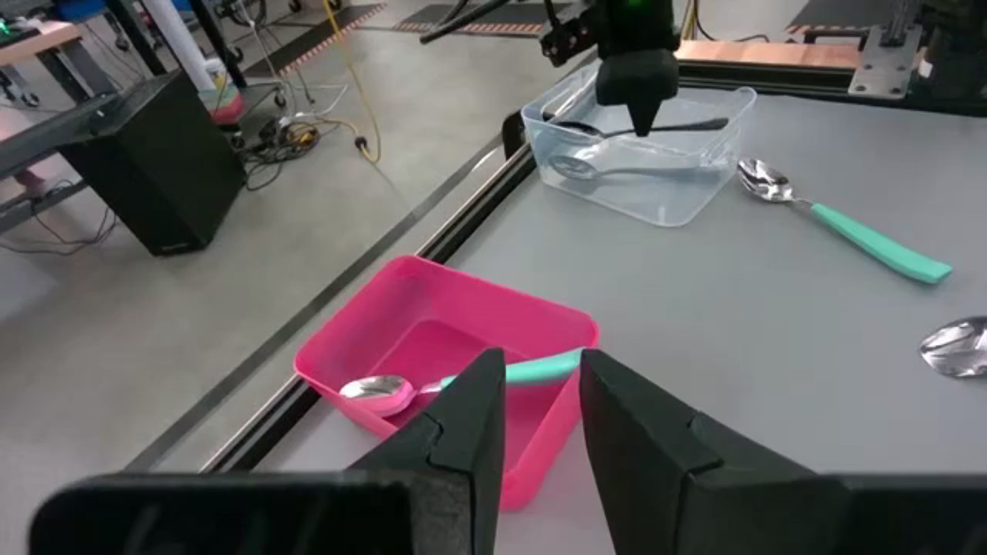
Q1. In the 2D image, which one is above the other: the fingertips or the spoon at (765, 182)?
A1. the spoon at (765, 182)

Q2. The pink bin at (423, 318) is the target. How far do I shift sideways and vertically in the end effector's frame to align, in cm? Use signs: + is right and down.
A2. (-7.6, 12.2)

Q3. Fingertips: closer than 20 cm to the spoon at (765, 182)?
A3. no

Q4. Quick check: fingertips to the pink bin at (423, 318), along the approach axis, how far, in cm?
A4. 30.1

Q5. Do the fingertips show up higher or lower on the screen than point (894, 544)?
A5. higher

